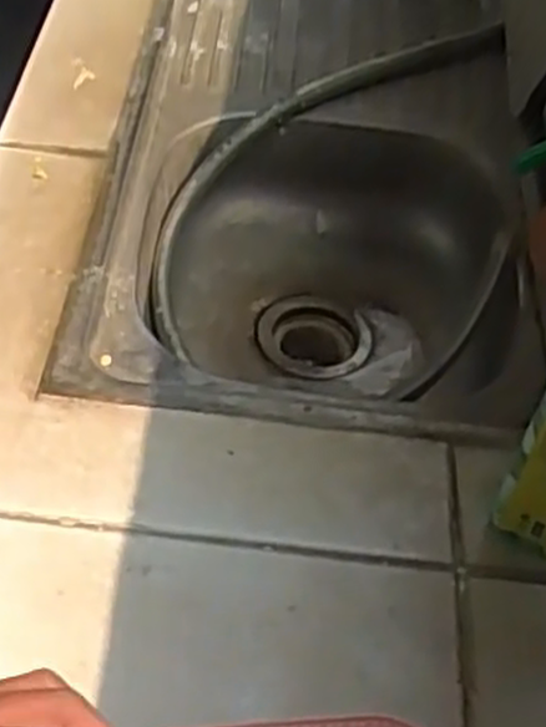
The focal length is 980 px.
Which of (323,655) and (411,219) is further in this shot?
(411,219)

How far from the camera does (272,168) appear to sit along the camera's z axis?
39.33 inches

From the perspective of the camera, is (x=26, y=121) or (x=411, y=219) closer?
(x=26, y=121)

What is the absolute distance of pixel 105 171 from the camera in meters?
0.88

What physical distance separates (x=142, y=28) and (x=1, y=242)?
390mm

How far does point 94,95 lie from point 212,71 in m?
0.14

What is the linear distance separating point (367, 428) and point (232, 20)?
586 millimetres

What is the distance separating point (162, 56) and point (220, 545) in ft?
2.00

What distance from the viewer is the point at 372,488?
0.66 m

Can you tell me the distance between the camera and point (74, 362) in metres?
0.71

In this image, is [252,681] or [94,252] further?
[94,252]

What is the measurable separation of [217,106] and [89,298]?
30.4 centimetres

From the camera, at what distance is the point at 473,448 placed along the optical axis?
2.304 ft

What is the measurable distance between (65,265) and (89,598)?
0.983 ft

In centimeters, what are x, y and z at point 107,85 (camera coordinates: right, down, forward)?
(-16.0, -26.4, 97.1)

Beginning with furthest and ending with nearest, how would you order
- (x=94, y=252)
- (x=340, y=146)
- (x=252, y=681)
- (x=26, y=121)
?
(x=340, y=146) > (x=26, y=121) > (x=94, y=252) > (x=252, y=681)

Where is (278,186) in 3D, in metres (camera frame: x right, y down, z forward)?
(0.004, -0.174, 1.008)

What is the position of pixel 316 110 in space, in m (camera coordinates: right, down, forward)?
(0.040, -0.242, 0.989)

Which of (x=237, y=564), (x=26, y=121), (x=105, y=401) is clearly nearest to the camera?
(x=237, y=564)

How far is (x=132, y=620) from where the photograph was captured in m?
0.57

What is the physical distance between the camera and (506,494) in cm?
61.6

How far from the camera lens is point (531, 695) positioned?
563mm

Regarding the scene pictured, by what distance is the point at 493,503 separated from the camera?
0.64m
